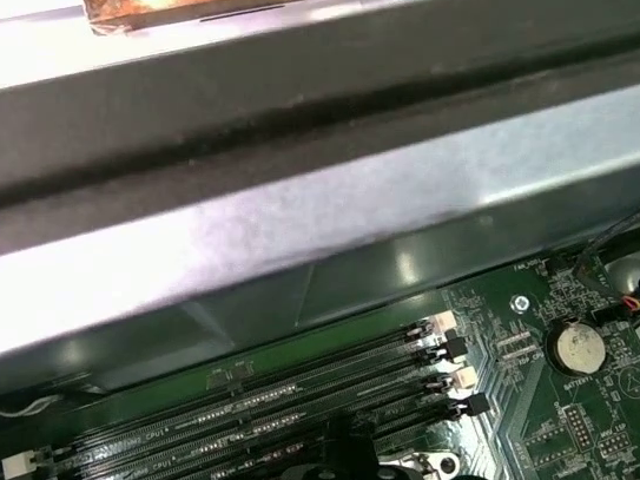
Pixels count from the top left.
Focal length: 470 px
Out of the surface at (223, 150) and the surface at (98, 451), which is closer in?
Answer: the surface at (223, 150)
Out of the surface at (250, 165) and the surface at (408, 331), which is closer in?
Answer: the surface at (250, 165)
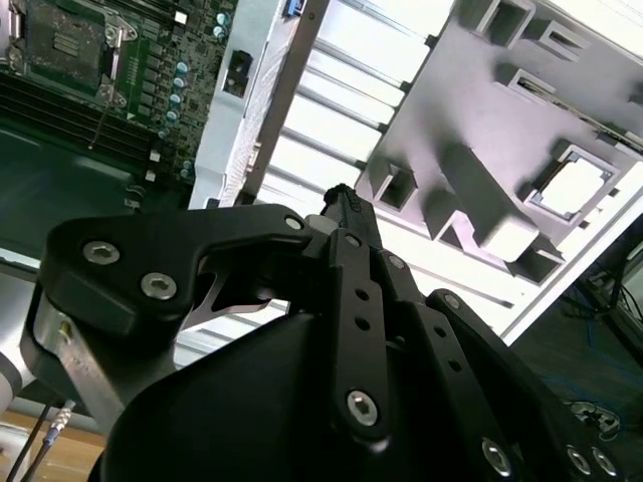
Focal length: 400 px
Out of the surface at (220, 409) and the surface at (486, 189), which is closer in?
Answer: the surface at (220, 409)
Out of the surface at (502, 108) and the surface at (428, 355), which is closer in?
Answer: the surface at (428, 355)
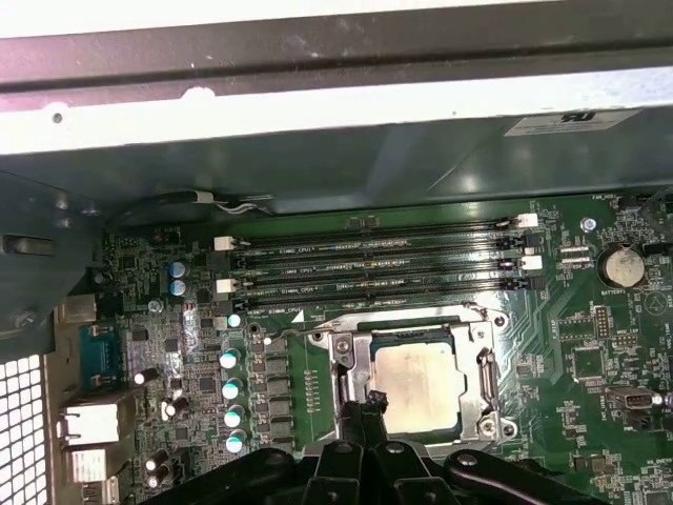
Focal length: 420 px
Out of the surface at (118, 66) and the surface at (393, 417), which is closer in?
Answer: the surface at (118, 66)
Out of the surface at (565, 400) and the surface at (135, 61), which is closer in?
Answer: the surface at (135, 61)
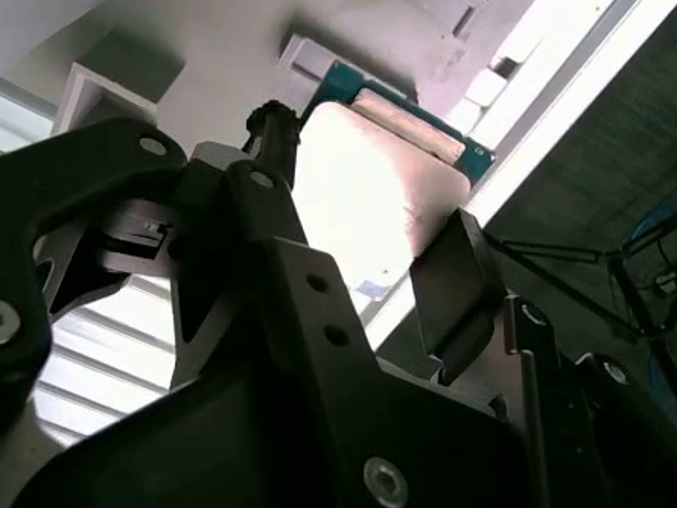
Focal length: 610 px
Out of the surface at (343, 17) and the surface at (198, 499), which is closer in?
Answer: the surface at (198, 499)
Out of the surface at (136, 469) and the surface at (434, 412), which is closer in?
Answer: the surface at (136, 469)
